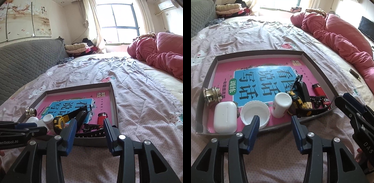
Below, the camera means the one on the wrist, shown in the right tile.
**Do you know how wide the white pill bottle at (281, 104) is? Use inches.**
approx. 1.0 inches

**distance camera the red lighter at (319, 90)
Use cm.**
approx. 20.6 centimeters

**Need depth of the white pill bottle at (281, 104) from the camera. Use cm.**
approx. 12.6 centimeters

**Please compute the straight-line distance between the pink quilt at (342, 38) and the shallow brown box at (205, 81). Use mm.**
approx. 882 millimeters

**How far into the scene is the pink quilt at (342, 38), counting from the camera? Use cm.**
approx. 46.1 centimeters

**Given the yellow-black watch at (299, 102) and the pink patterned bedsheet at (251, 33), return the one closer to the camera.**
the yellow-black watch

